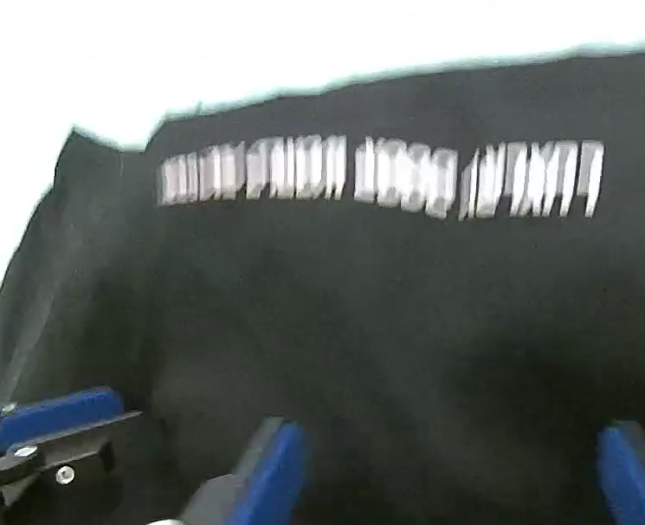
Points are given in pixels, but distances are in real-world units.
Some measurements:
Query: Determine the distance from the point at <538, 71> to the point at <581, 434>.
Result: 0.13 m.
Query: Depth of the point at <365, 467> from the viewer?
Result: 0.17 m.
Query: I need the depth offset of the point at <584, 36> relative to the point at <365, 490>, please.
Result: 0.07 m.
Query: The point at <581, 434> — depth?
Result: 0.14 m.
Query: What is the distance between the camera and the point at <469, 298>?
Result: 0.17 m.
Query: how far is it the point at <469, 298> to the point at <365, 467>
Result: 0.07 m.
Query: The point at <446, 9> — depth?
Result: 0.29 m.
